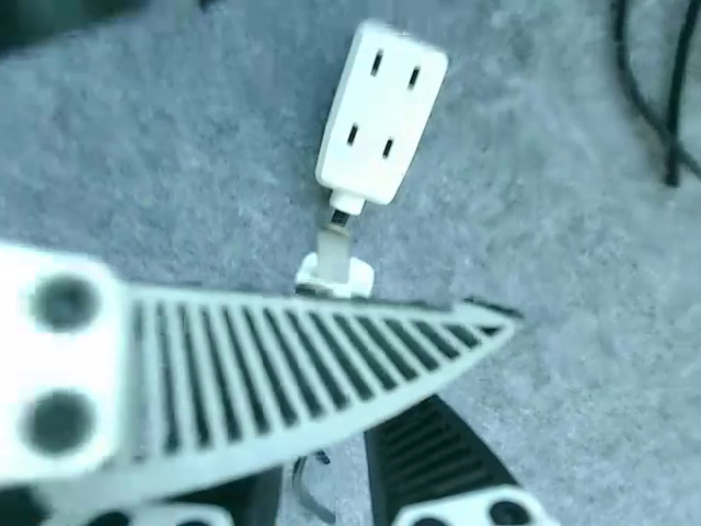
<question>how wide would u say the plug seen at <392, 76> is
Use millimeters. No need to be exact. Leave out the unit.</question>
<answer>28</answer>
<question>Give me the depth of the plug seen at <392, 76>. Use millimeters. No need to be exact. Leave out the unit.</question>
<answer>146</answer>
